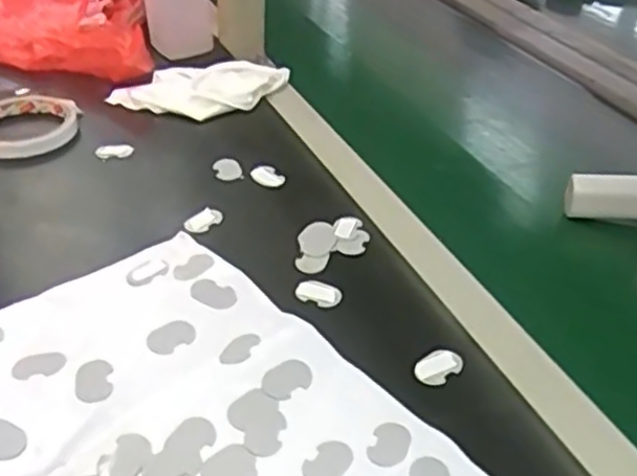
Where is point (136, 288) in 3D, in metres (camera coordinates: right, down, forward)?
(-0.117, 0.032, 0.488)

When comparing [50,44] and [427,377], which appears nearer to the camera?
[427,377]

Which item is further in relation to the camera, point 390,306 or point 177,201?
point 177,201

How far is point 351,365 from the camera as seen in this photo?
16.95 inches

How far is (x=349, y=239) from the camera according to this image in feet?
1.74

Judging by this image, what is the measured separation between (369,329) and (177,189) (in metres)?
0.22

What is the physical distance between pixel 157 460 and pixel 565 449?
0.673 feet

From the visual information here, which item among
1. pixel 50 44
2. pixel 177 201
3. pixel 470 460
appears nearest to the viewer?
pixel 470 460

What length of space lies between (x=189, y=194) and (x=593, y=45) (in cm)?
51.9

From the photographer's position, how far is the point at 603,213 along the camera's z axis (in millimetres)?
562

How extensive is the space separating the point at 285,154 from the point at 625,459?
36.5 centimetres

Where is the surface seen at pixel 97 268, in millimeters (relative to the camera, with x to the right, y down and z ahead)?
(-147, 20, 508)

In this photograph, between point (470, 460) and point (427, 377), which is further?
point (427, 377)

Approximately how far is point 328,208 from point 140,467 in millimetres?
248

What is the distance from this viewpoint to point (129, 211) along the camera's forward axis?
0.58 meters

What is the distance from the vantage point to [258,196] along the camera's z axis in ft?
1.92

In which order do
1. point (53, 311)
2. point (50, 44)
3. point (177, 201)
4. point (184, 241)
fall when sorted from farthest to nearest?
point (50, 44) > point (177, 201) > point (184, 241) > point (53, 311)

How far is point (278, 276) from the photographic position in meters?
0.50

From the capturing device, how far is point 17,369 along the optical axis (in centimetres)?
42.6

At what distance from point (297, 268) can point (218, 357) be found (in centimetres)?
10.0

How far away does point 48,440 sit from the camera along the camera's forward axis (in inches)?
15.14

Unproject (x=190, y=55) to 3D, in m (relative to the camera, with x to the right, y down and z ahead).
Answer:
(-0.134, -0.190, 0.798)

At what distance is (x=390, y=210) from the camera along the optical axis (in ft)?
1.82
